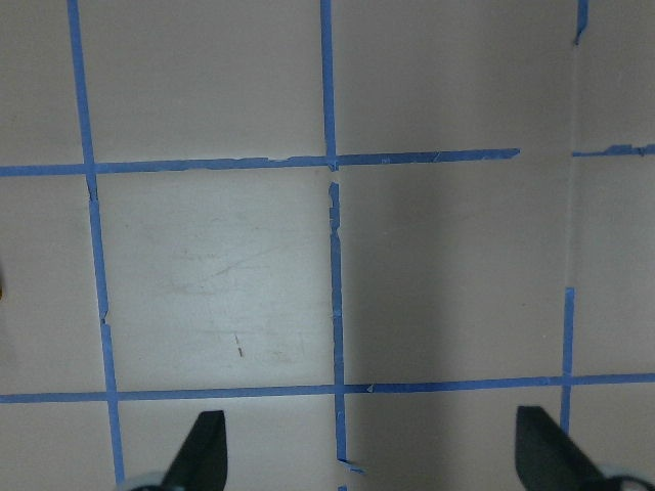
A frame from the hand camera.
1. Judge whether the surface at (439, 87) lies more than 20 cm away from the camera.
yes
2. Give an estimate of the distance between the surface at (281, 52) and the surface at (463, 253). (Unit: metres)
They're about 0.268 m apart.
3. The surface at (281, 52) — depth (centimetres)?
Close to 46.0 cm.
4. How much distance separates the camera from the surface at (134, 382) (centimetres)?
Its depth is about 50.5 cm.
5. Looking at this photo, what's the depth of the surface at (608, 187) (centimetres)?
I'd estimate 47.7 cm.
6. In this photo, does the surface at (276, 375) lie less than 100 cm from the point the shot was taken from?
yes
